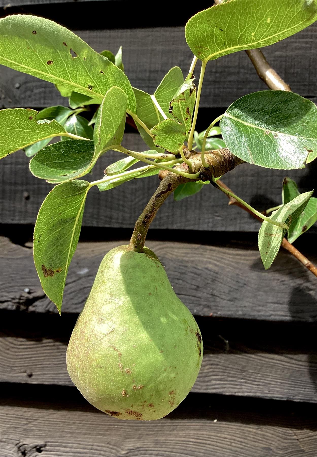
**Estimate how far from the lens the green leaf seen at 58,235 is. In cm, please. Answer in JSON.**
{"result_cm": 25.9}

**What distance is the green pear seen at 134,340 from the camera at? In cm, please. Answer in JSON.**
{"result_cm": 25.2}

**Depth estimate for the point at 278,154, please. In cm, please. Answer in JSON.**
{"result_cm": 23.9}

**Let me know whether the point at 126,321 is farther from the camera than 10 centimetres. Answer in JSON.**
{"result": true}

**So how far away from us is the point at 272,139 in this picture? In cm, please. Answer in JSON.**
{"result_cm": 24.3}

